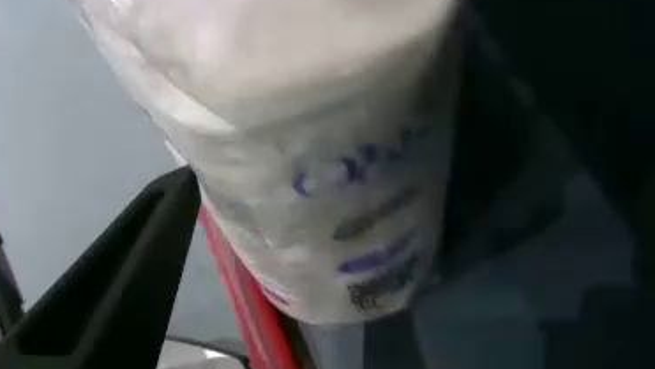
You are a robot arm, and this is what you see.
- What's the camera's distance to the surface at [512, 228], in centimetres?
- I'd say 23.4 centimetres.
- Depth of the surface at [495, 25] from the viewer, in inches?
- 11.0 inches.
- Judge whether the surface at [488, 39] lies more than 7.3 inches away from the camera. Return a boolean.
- true
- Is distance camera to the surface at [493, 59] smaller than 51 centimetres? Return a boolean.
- true
